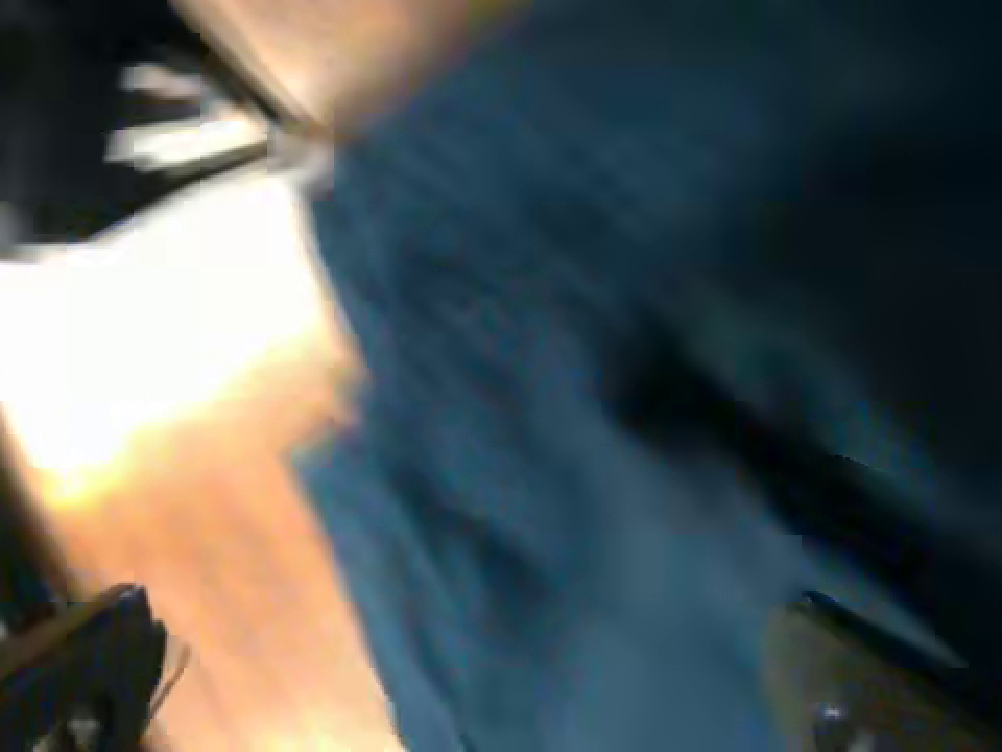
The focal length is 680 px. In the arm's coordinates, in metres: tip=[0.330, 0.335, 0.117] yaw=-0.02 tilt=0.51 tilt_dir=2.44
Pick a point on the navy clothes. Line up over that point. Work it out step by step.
Navy clothes: at (677, 377)
Going straight down, the gripper lands at: (622, 450)
Gap right in the picture ≈ 0.015 m
Gap up in the picture ≈ 0.023 m
Picture right, in the arm's axes = (cos(yaw), sin(yaw)) = (cos(-0.02), sin(-0.02)) = (1.000, -0.020)
Picture up, in the arm's axes = (-sin(yaw), cos(yaw)) = (0.020, 1.000)
Move = gap right * picture right + gap up * picture up = 0.015 * (1.000, -0.020) + 0.023 * (0.020, 1.000) = (0.015, 0.023) m
New position = tip + move = (0.330, 0.335) + (0.015, 0.023) = (0.345, 0.358) m
Distance to move = sqrt(0.015^2 + 0.023^2) = 0.027 m
Lined up before moving (within 0.02 m)? 0.027 >= 0.02, so no
